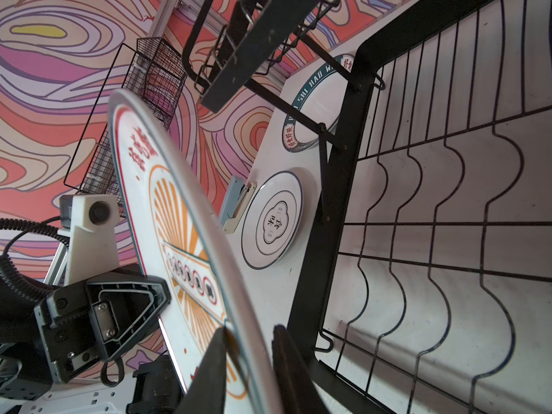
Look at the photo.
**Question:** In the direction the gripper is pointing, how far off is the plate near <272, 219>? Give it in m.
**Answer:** 0.382 metres

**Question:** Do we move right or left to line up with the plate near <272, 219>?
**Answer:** right

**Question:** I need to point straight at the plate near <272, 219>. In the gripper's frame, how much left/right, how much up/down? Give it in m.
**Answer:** right 0.063 metres, down 0.165 metres

